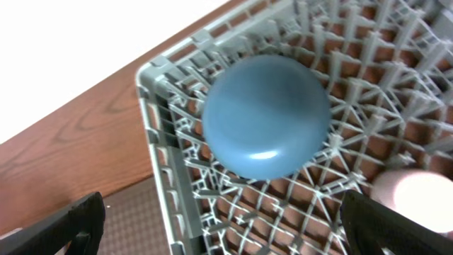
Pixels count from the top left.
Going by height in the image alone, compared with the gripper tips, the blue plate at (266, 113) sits higher.
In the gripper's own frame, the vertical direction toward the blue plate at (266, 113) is down.
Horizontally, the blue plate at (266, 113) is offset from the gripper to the right.
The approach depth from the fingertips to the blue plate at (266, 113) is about 21.9 centimeters.
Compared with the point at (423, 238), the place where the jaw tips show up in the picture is higher.
